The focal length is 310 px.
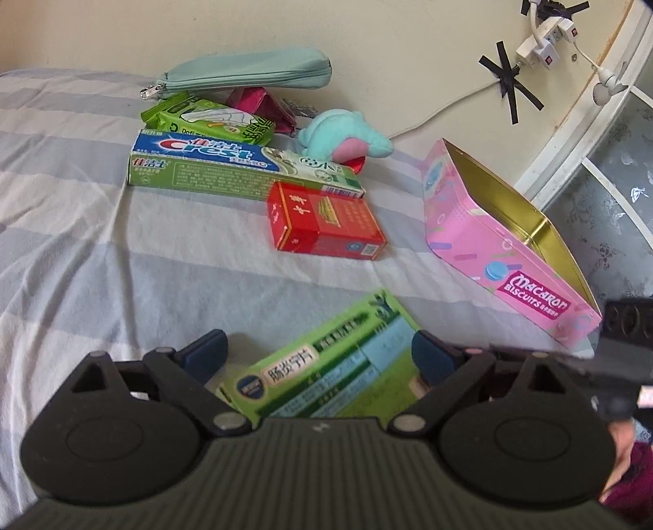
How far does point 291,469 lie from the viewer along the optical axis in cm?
4.6

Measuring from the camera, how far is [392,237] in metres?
0.284

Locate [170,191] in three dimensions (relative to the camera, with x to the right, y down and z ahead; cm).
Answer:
(-11.0, -5.3, 20.3)

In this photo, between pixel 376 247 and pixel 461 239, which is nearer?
pixel 376 247

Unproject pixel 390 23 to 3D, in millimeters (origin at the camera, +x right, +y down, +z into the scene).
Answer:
(111, -369, 353)

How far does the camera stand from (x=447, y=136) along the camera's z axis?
1.758 feet

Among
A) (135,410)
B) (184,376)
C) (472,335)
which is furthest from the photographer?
(472,335)

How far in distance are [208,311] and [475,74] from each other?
58.2 cm

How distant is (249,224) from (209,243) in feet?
0.123

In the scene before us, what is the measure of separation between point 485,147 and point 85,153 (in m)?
0.697

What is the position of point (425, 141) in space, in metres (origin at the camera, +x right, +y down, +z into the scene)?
(0.207, -0.237, 0.538)

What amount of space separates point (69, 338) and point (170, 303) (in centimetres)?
6.1

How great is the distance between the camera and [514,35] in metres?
0.359

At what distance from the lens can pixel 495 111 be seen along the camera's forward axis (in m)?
0.495

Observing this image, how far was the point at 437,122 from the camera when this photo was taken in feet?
1.662

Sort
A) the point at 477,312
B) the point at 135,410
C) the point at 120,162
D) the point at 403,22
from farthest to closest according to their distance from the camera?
the point at 403,22, the point at 477,312, the point at 120,162, the point at 135,410

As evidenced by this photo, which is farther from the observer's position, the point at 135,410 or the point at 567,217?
the point at 567,217

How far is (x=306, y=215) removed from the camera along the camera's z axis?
0.212 m

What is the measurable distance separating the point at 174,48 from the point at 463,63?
47.8 cm

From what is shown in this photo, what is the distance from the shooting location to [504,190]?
1.702 feet

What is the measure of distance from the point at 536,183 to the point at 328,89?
0.574 m

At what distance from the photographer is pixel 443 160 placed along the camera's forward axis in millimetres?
389

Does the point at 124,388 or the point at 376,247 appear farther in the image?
the point at 376,247
